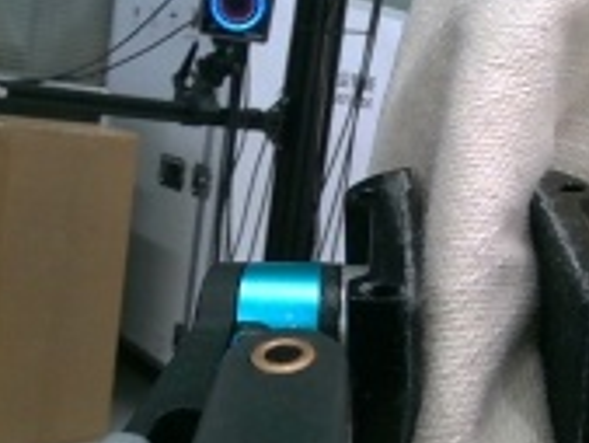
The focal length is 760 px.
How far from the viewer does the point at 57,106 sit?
1.318 m

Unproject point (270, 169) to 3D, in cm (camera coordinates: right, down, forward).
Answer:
(-4.8, -11.6, 168.2)

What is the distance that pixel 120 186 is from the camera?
7.061 feet

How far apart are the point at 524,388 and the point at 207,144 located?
7.541 feet

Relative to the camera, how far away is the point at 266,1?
1.382m

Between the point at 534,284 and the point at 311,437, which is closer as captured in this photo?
the point at 311,437

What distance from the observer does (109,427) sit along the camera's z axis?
232.0 centimetres

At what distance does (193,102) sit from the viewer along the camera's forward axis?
147.1 cm

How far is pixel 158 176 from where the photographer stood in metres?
2.560

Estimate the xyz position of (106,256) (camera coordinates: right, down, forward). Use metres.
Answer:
(-0.509, 0.095, 2.168)

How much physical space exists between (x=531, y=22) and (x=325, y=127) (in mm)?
1508

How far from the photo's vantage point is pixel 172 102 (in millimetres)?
1458

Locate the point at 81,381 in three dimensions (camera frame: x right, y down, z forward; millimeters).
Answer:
(-580, 444, 2198)

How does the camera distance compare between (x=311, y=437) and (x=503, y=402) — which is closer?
(x=311, y=437)

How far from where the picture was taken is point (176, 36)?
2540 millimetres

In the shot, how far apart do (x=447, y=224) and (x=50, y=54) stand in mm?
3084

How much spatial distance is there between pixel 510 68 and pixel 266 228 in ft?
5.192

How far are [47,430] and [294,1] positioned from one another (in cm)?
133.3

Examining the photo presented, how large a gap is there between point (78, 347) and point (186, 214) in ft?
1.733

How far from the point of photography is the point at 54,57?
2.972 metres
